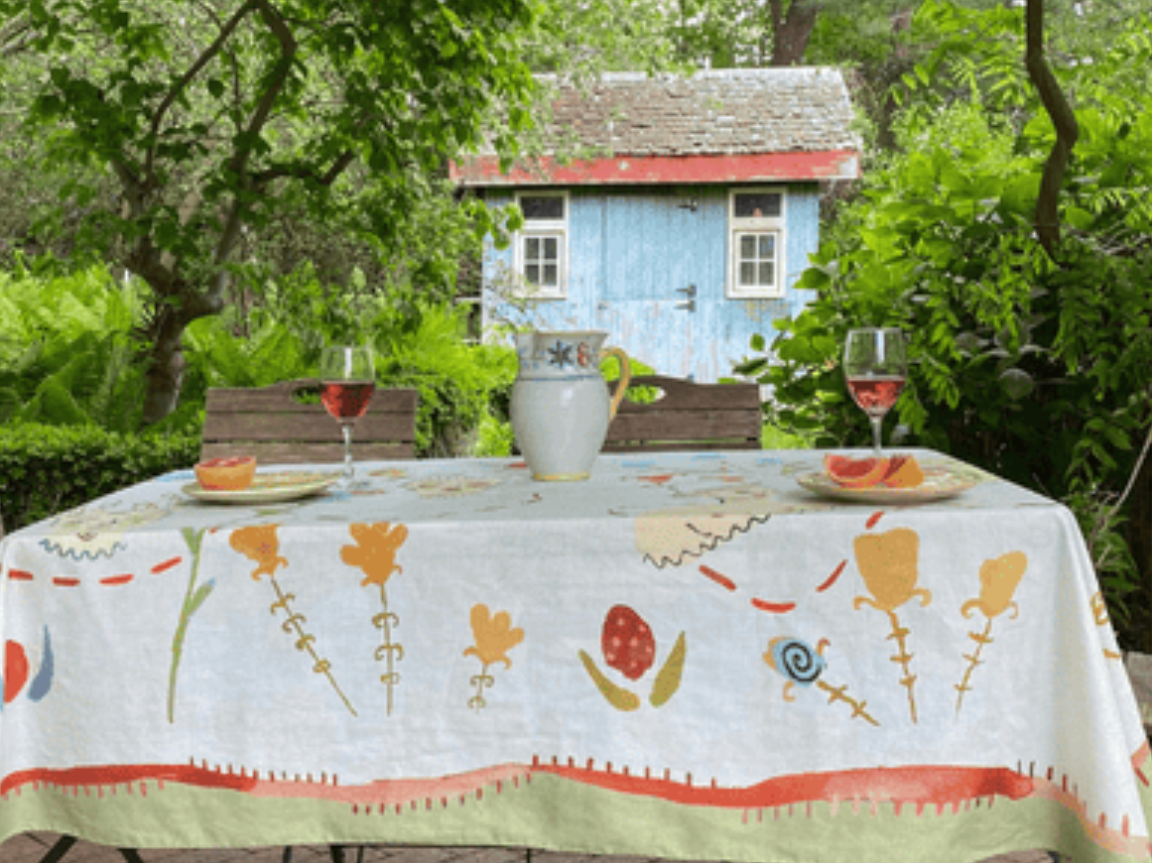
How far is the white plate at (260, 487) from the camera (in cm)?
229.3
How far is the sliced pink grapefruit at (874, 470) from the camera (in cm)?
223.8
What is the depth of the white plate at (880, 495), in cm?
214.1
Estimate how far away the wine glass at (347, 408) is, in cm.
238.1
